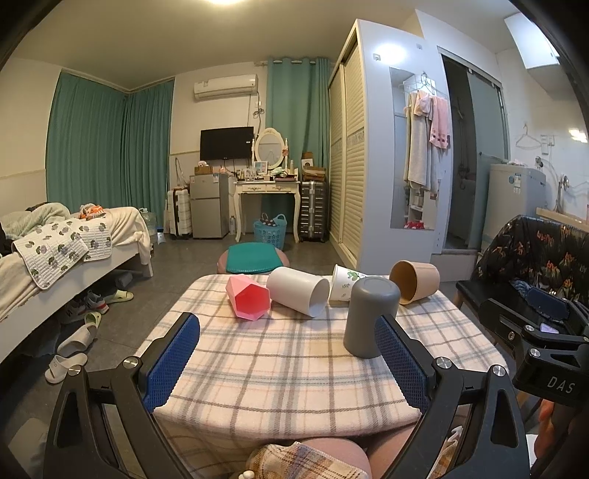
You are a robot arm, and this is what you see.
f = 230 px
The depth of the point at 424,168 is 1.23 meters.
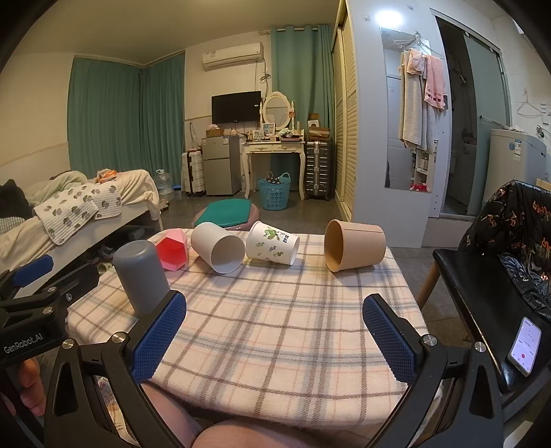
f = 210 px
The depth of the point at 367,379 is 0.17 meters.
